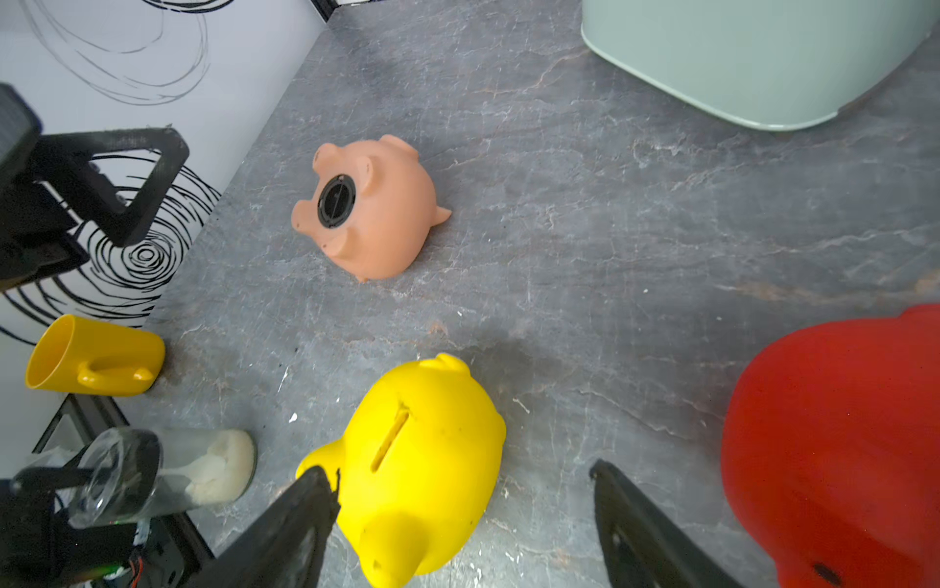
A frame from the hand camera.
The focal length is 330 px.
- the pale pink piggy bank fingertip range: 0.21 metres
